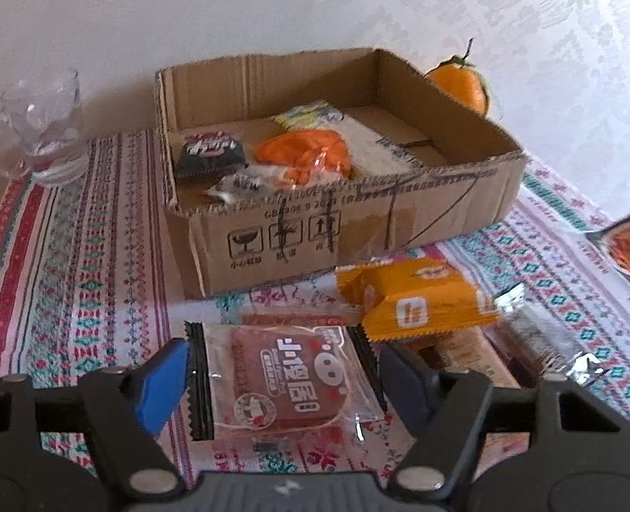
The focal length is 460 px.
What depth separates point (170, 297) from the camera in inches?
11.02

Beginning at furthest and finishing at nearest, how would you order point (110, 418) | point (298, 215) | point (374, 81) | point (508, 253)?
point (374, 81), point (508, 253), point (298, 215), point (110, 418)

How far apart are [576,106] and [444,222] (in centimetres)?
55.8

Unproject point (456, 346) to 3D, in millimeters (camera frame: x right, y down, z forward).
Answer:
(77, 49, 233)

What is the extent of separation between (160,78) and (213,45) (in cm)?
7.7

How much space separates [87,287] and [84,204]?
0.108 m

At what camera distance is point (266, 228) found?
10.01 inches

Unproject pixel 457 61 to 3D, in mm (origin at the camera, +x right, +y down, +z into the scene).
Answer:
(161, -213, 450)

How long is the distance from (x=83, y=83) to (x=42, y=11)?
3.57 inches

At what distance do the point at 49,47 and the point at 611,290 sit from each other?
0.548 meters

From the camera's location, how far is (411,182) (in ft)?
0.882

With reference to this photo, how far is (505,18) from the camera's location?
51.2cm

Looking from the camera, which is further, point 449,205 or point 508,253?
point 508,253

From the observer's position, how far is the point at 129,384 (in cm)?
9.3

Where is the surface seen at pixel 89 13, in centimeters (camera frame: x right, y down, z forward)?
(-21.6, -23.6, 35.2)

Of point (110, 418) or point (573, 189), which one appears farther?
point (573, 189)

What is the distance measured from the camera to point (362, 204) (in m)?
0.267

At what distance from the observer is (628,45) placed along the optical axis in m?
0.614

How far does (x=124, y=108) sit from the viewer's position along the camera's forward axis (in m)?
0.431

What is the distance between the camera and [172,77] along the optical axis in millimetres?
404

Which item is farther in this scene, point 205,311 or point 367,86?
point 367,86

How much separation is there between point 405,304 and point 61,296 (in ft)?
0.725

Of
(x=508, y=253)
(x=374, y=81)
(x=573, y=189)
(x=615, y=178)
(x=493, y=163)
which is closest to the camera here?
(x=493, y=163)
